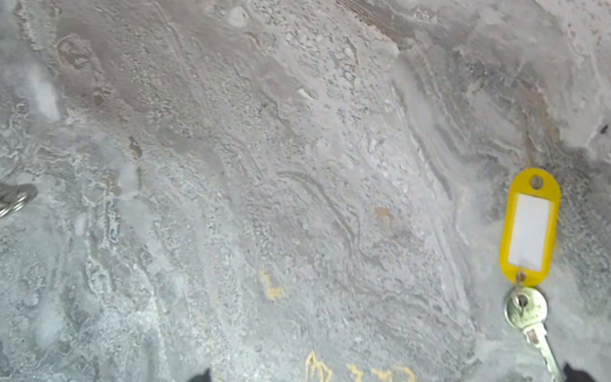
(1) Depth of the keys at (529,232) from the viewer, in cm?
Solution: Roughly 21.6 cm.
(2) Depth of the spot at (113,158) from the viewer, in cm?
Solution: Roughly 28.0 cm.
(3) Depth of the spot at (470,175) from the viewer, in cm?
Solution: Roughly 22.5 cm.
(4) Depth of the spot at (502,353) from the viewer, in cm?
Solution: Roughly 22.3 cm.
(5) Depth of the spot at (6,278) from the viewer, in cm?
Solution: Roughly 29.8 cm.
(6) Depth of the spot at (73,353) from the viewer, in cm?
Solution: Roughly 28.6 cm.
